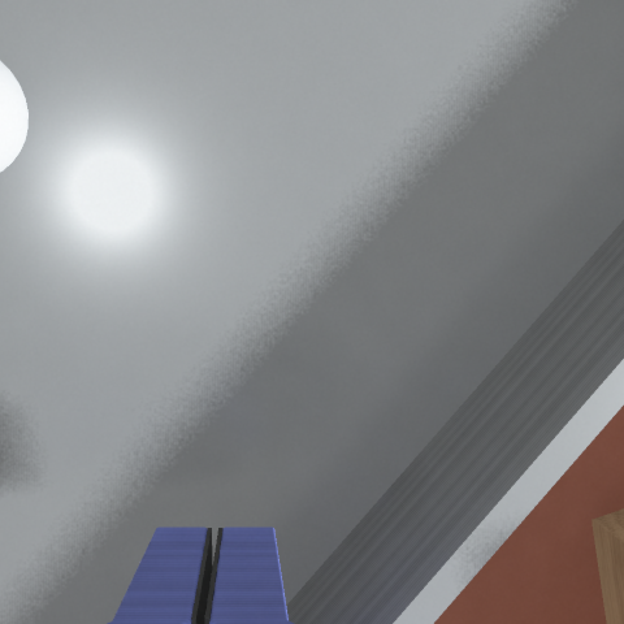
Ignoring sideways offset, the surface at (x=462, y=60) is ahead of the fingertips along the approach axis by 4.2 cm.
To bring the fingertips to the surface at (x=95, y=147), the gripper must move 2.1 cm left, 6.3 cm up and 2.8 cm forward.
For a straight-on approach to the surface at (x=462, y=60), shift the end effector 4.4 cm right and 7.8 cm up.
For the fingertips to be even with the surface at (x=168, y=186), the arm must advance 3.0 cm.
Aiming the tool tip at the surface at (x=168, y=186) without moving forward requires 0.9 cm left and 5.6 cm up.
